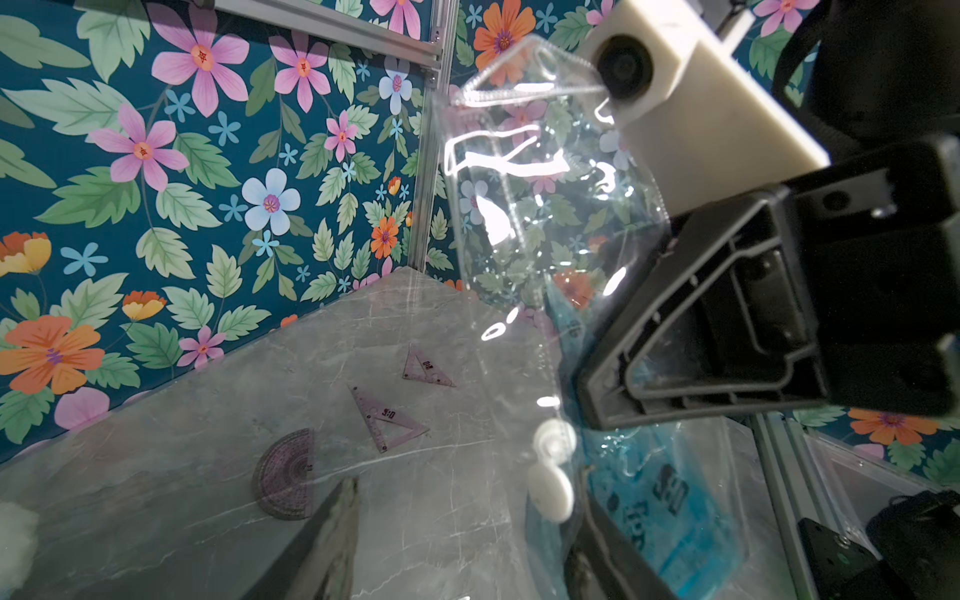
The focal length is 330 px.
Along the approach axis only, how far from the fingertips to the protractor? In inches, please. Format: JSON
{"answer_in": 7}
Operator question: is the protractor on the right of the gripper? Format: JSON
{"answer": false}
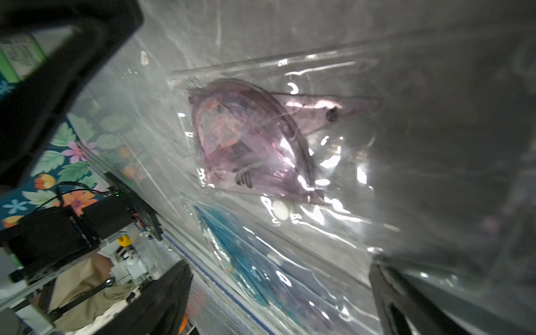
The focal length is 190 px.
Along the approach axis only, how far from the fingertips to the teal pouch at 240,255? In inches, please. Format: JSON
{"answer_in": 2}
Operator question: is the teal pouch at 240,255 on the right of the gripper? Format: JSON
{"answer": false}
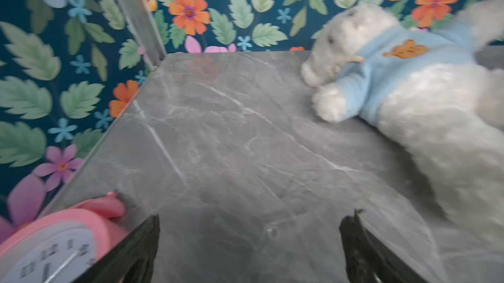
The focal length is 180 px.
Along the approach axis only, how far from the fingertips to the white teddy bear at 413,92? In inches, please. Format: JSON
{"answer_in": 5}
Operator question: is the pink alarm clock at 54,240 on the right of the gripper? Format: JSON
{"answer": false}
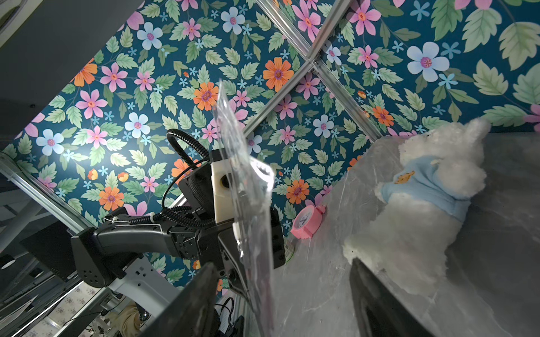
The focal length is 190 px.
Along the approach axis only, how far from the fingertips to the white plush? In inches, please. Format: JSON
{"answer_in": 6}
Operator question: is the white plush on the right of the gripper? Format: JSON
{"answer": true}
